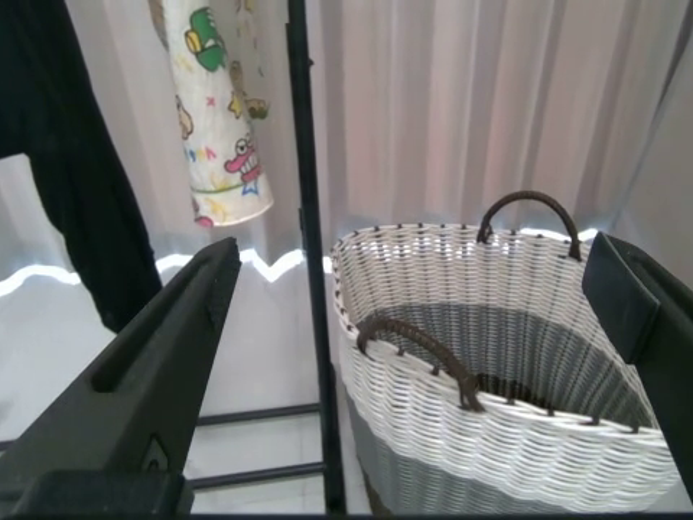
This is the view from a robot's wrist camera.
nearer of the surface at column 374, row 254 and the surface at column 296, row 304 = surface at column 374, row 254
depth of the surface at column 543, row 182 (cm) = 138.3
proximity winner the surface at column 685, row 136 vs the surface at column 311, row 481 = surface at column 311, row 481
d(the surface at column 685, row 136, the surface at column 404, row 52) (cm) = 75.1
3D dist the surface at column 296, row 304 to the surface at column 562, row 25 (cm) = 98.6
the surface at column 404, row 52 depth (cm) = 114.0
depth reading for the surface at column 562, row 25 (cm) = 112.3
